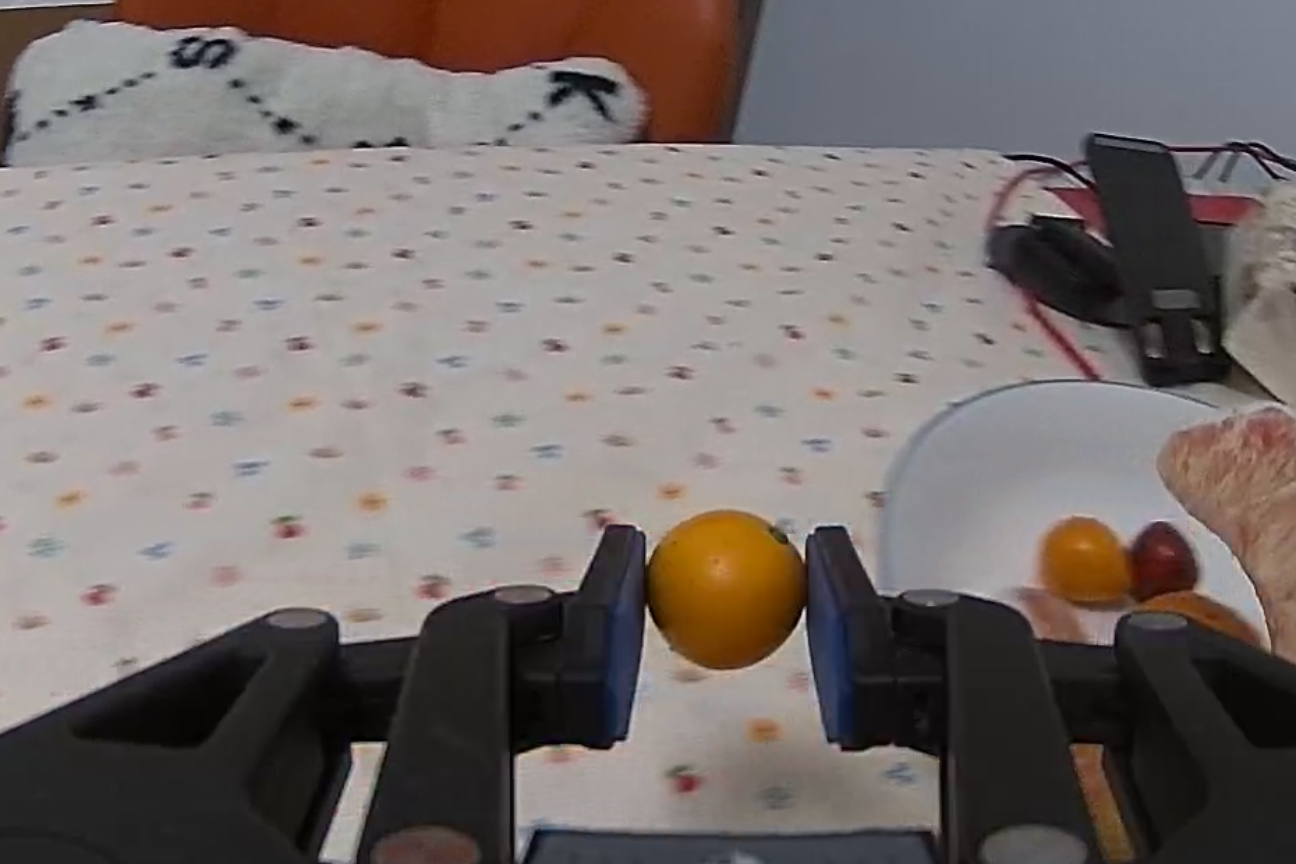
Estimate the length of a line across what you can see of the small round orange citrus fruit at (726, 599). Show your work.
True size ≈ 2.3 cm
Edges: (726, 510), (726, 670)
Apparent size = 670 - 510 = 160 px
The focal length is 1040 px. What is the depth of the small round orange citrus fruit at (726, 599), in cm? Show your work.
Depth = focal length × true size / apparent size = 1040 × 2.3 / 160 = 14.9 cm
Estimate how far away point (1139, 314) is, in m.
0.417
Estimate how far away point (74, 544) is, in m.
0.229
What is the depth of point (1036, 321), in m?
0.442
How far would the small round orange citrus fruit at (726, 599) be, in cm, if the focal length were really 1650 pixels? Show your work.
Depth = focal length × true size / apparent size = 1650 × 2.3 / 160 = 23.7 cm
